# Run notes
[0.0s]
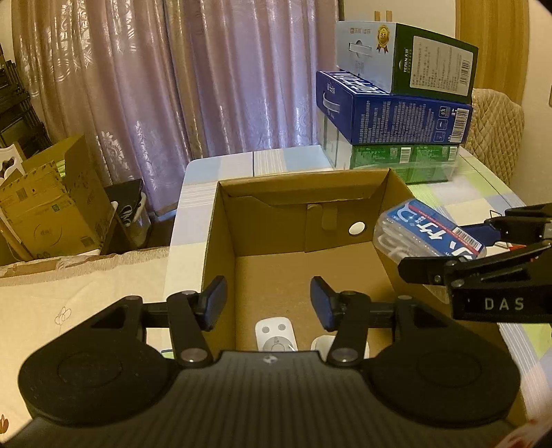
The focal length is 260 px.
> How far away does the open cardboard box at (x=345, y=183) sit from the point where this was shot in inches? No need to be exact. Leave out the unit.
12
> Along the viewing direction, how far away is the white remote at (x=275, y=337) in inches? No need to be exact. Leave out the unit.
10
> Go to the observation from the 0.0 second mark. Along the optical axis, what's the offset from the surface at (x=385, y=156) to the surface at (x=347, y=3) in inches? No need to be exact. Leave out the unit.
19
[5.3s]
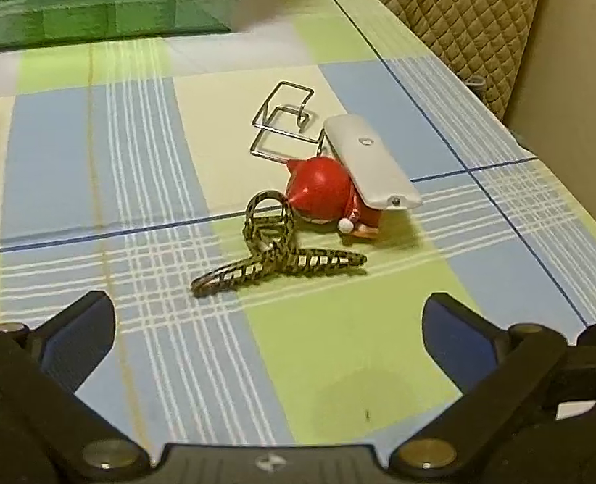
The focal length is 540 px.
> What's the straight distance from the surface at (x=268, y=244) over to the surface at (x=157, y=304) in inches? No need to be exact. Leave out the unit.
3
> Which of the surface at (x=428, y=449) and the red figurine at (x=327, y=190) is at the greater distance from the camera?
red figurine at (x=327, y=190)
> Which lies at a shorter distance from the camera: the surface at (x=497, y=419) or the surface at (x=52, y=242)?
surface at (x=497, y=419)
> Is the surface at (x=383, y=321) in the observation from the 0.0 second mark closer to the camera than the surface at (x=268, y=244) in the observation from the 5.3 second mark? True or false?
true
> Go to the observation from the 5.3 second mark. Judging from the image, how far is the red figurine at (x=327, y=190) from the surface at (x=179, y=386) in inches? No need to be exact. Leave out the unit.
6
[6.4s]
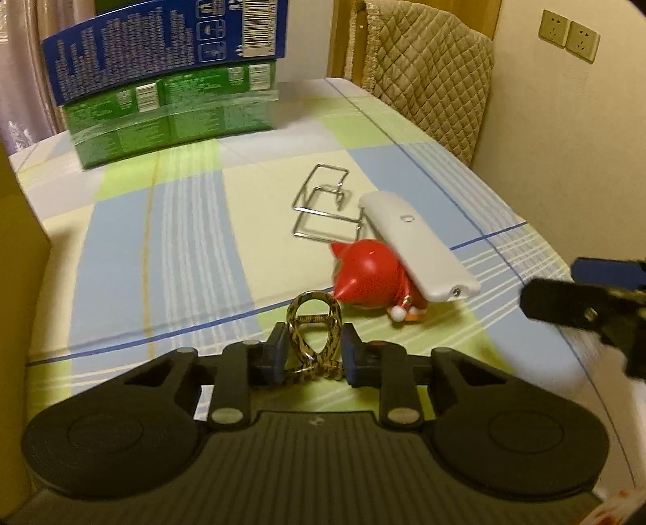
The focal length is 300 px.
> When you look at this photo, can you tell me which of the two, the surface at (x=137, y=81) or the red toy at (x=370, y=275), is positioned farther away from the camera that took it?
surface at (x=137, y=81)
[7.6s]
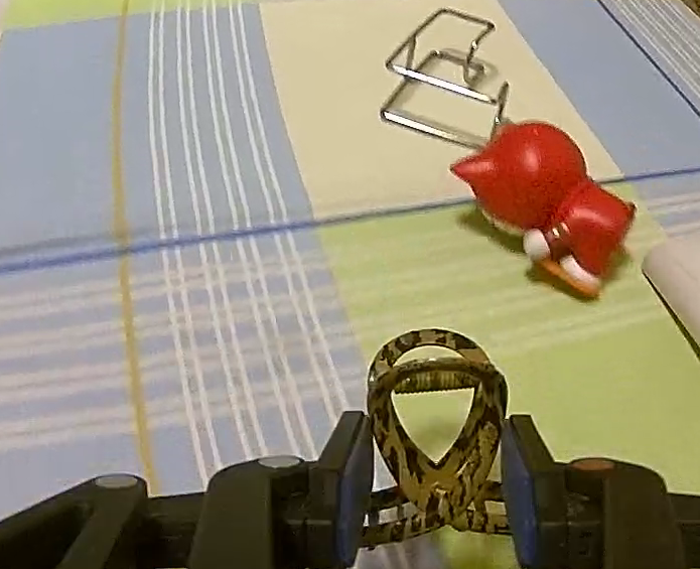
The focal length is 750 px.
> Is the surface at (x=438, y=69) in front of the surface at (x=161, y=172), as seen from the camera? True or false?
false
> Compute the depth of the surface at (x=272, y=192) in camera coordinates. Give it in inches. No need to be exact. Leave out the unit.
12
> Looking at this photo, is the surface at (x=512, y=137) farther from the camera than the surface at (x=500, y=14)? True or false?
false
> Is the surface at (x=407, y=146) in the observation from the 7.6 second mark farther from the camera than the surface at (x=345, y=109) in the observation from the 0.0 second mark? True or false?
false
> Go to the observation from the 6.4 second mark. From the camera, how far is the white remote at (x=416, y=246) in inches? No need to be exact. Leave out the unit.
7
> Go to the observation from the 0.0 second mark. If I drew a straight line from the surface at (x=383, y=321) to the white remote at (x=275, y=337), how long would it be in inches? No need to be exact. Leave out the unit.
8
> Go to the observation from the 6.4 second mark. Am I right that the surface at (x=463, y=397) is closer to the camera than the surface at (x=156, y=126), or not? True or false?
true
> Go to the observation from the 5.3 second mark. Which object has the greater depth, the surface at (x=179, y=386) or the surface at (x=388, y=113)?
surface at (x=388, y=113)
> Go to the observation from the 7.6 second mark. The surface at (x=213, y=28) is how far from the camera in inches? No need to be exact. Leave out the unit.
15
